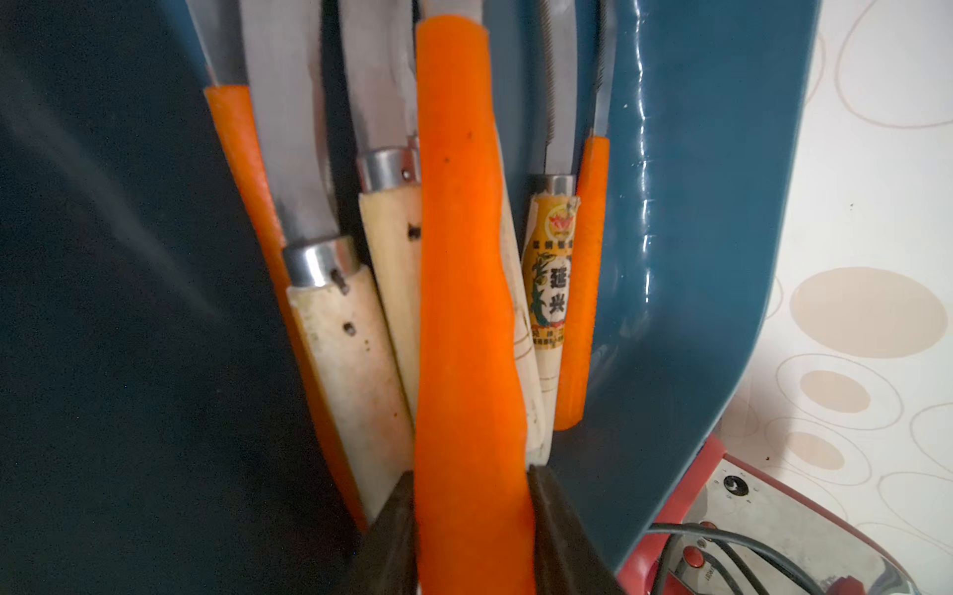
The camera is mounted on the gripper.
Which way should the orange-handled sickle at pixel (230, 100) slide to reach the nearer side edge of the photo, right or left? left
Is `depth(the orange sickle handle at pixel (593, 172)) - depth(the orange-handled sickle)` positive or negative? positive
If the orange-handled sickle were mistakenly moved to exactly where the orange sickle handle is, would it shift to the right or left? right
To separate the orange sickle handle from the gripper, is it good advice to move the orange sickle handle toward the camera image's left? no
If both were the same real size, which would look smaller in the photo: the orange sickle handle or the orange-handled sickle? the orange sickle handle
